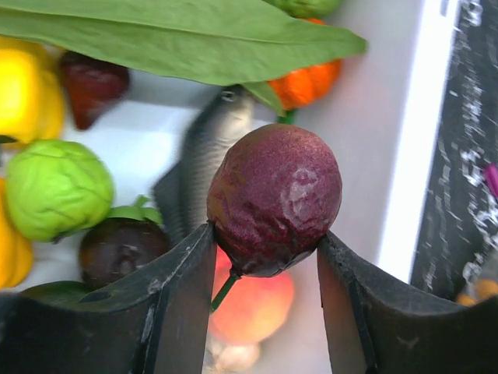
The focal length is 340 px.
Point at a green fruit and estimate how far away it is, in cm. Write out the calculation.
Position in the image: (60, 186)
Endpoints: (39, 140), (74, 232)
Span in the image = √((74 - 39)² + (232 - 140)²) = 98 px
Actual span ≈ 6.3 cm
Depth = focal length × actual span / span in the image = 340 × 6.3 / 98 = 21.9 cm
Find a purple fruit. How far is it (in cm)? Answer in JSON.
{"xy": [275, 186], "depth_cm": 12.0}
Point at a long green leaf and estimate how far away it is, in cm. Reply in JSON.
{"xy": [214, 42], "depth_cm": 22.8}
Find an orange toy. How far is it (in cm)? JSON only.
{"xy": [303, 86], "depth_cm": 25.3}
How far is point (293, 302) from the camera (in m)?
0.256
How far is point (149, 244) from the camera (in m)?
0.233
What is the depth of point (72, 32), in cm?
19.8
